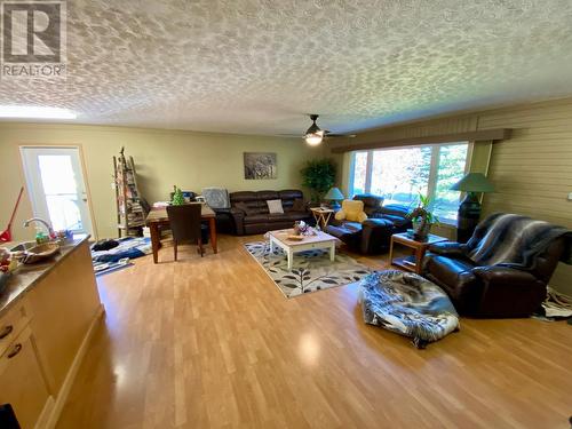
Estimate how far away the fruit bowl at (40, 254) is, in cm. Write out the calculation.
Endpoints: (21, 259), (60, 248)
True size ≈ 29.6 cm
Size in the image = sqrt((60 - 21)^2 + (259 - 248)^2) = 41 px
Focal length ≈ 230 px
Distance = focal length * true size / size in the image = 230 * 29.6 / 41 = 166.0 cm
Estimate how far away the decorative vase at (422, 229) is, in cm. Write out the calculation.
Endpoints: (422, 220), (422, 241)
True size ≈ 30.1 cm
Size in the image = 241 - 220 = 21 px
Distance = focal length * true size / size in the image = 230 * 30.1 / 21 = 329.7 cm
